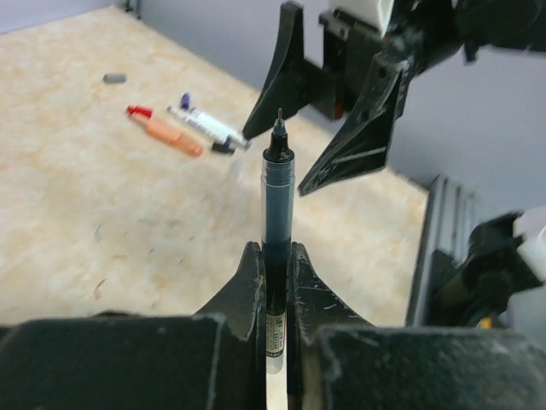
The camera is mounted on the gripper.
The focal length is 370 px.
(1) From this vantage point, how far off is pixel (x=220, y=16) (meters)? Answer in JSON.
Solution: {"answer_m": 0.725}
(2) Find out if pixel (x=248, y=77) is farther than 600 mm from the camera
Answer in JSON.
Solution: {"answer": true}
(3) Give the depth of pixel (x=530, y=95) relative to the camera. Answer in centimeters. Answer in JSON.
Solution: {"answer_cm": 58.7}
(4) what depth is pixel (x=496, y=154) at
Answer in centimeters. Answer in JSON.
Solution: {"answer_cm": 66.2}
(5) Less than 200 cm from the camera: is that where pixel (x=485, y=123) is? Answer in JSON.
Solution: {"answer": true}
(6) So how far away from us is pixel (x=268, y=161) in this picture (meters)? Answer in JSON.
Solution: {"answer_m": 0.100}
